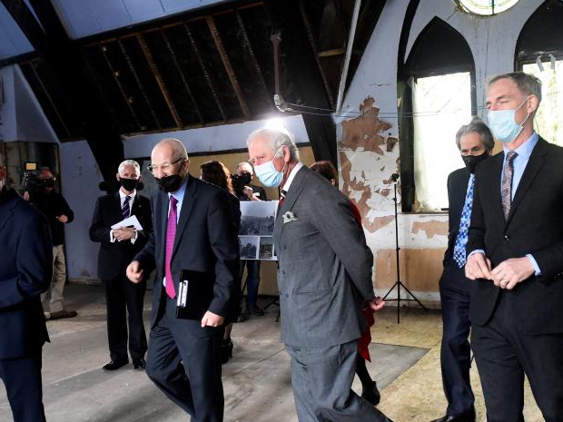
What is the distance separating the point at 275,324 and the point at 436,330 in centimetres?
177

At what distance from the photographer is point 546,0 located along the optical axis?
229 inches

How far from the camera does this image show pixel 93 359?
5.32m

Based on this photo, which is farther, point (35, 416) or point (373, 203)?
point (373, 203)

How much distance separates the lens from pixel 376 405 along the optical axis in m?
3.85

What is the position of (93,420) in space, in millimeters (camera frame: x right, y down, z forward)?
(-1248, 1410, 3852)

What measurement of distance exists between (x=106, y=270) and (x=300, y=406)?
268cm

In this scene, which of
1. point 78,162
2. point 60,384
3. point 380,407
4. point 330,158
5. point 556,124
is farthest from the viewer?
point 78,162

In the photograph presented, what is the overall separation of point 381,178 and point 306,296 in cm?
451

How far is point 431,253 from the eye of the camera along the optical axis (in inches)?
260

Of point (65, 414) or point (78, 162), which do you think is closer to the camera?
point (65, 414)

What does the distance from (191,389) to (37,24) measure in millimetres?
7087

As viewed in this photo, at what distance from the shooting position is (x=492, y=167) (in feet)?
7.70

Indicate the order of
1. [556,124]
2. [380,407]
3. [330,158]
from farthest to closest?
[330,158]
[556,124]
[380,407]

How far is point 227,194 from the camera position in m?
3.16

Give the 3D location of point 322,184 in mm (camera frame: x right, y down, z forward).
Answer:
(195, -120, 2564)

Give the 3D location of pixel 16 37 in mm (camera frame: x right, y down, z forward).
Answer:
(-4138, -2728, 9145)

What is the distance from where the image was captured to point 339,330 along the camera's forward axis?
8.21 ft

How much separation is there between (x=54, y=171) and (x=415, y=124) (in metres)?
6.66

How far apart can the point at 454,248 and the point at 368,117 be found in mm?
3937

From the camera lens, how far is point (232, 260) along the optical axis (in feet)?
9.89

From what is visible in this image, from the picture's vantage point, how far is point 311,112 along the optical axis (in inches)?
272

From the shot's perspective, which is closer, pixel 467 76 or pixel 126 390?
pixel 126 390
